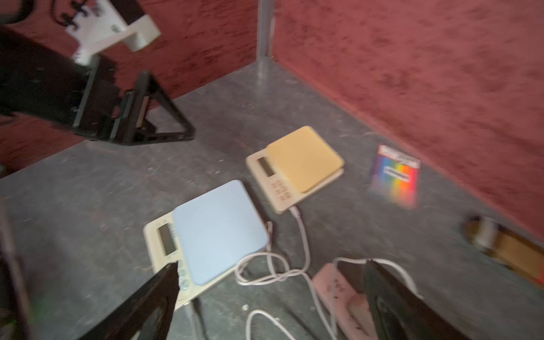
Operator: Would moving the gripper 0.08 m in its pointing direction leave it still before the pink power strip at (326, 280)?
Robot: yes
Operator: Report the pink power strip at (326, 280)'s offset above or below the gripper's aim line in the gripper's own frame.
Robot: 0.188 m down
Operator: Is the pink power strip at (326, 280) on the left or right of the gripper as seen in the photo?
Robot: right
